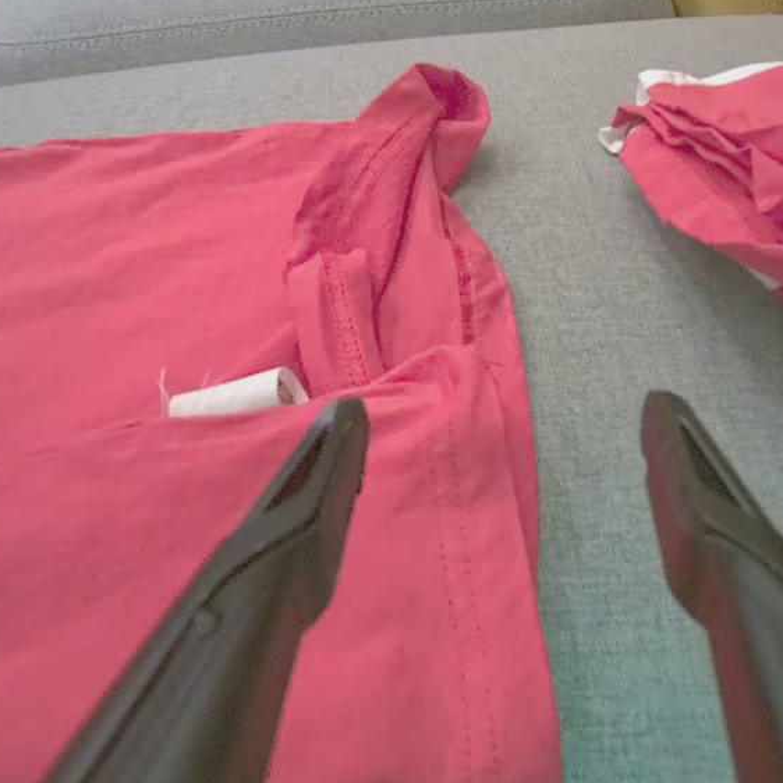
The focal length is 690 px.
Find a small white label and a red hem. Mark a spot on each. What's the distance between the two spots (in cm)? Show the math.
Small white label: at (236, 392), depth ≈ 16.4 cm
Red hem: at (466, 502), depth ≈ 14.9 cm
Offset in the image plane ≈ 6.0 cm
Depth offset = 16.4 - 14.9 = 1.5 cm
Distance = √(offset in the image plane² + depth offset²) = √(6.0² + 1.5²) = 6.2 cm
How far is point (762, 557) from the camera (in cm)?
7.5
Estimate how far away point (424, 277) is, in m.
0.200
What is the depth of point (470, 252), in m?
0.212
